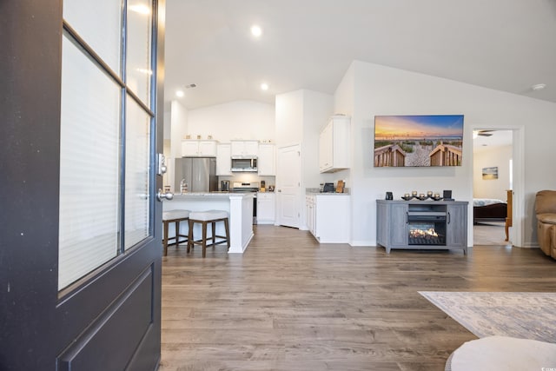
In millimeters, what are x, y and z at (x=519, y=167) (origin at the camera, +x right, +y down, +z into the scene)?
(4174, -315, 4273)

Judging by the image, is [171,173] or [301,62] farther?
[171,173]

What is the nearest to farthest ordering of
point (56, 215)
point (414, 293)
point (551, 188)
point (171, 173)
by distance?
point (56, 215) < point (414, 293) < point (551, 188) < point (171, 173)

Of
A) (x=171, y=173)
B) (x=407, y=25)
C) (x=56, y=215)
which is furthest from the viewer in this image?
(x=171, y=173)

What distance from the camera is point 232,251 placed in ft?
11.9

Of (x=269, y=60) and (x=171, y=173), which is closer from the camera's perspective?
(x=269, y=60)

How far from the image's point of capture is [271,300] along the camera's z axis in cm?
209

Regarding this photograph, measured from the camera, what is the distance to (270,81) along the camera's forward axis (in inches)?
227

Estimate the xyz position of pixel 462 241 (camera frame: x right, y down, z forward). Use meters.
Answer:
(2.76, 0.84, 3.70)

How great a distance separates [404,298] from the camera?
214cm

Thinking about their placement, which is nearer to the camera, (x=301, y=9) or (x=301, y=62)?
(x=301, y=9)

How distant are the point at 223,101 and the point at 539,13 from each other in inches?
252

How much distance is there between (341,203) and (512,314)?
2655 mm

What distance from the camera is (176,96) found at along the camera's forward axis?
647 cm

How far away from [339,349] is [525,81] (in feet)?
16.2

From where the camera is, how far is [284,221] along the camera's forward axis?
6.33 m

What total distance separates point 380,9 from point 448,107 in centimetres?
217

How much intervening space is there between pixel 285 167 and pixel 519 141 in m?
4.49

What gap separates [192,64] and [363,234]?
4.69 meters

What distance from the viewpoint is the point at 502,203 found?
269 inches

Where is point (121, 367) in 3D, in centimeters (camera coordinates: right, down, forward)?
(-49, 57, 77)

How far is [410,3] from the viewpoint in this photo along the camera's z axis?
2904mm

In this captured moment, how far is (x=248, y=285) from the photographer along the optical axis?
2.41m
